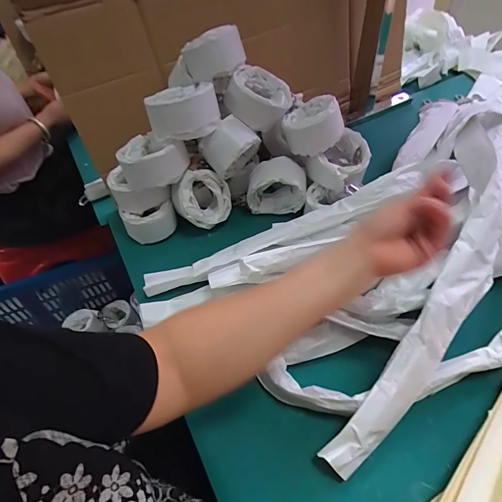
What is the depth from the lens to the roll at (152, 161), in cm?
52.0
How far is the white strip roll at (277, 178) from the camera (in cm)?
58.5
